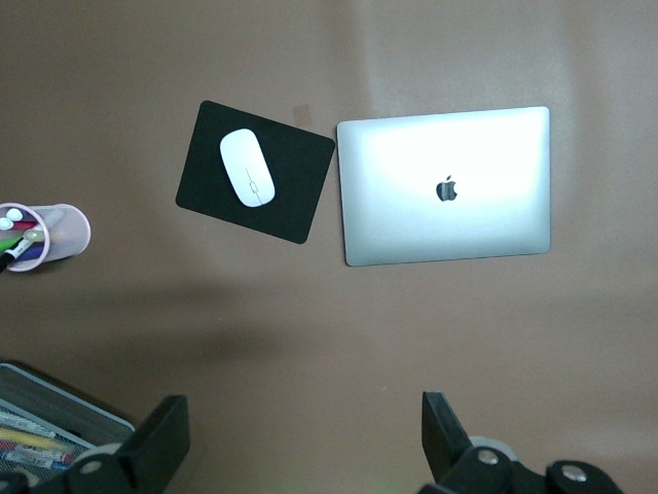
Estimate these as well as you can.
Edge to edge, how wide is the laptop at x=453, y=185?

0.21 m

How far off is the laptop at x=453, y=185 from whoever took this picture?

0.58 m

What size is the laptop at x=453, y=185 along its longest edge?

0.30 m

